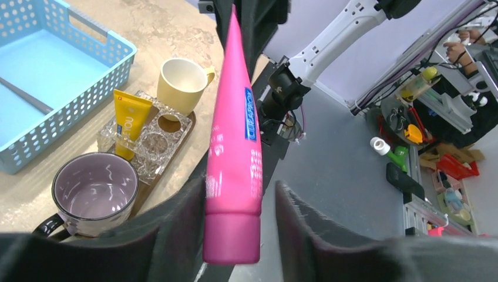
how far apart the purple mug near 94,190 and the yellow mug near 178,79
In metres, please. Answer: 0.240
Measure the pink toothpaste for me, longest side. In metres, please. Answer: 0.135
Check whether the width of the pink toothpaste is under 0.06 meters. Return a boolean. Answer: true
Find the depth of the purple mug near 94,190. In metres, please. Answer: 0.364
